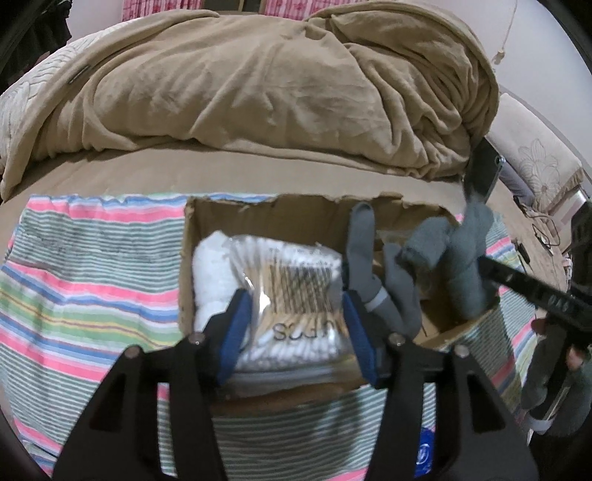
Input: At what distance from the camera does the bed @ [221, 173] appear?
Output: 294 millimeters
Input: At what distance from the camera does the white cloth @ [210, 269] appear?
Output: 126 millimeters
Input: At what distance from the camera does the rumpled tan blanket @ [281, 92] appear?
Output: 279 millimeters
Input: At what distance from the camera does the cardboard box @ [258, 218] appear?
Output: 165 millimeters
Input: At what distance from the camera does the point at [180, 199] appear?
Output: 201 millimeters
